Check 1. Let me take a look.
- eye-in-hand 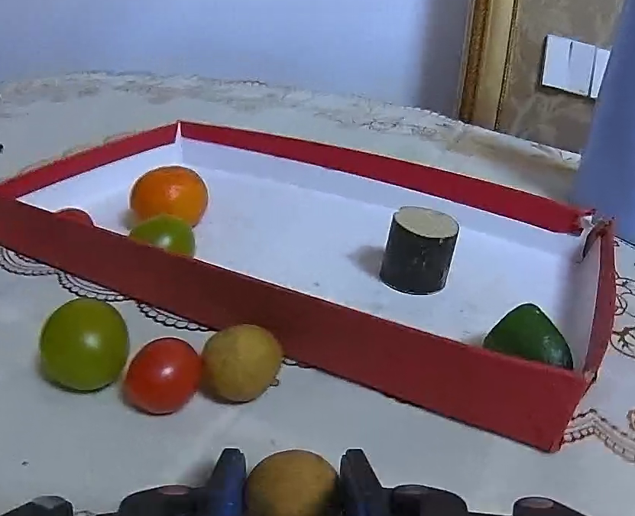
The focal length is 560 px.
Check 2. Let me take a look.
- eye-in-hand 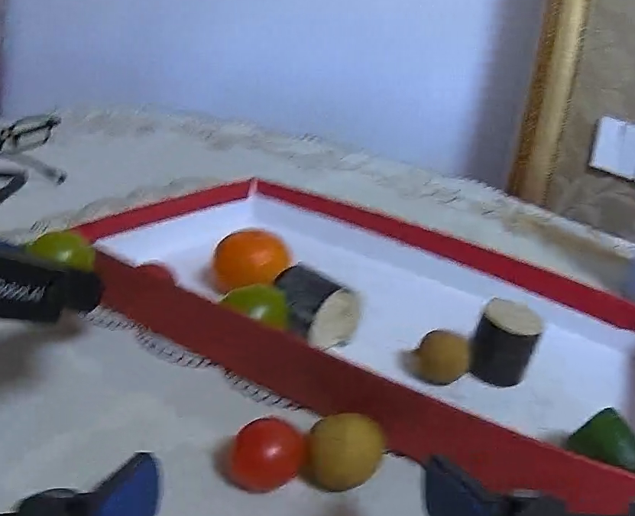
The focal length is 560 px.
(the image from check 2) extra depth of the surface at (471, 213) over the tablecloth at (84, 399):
0.382 metres
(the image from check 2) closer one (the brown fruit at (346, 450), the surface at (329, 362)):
the brown fruit at (346, 450)
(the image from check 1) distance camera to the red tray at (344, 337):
0.208 metres
